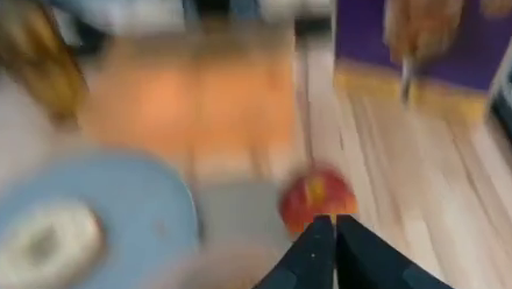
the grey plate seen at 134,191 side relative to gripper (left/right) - left
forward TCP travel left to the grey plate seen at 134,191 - 30 centimeters
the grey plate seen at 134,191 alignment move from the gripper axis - 21 centimeters to the left, then 13 centimeters down
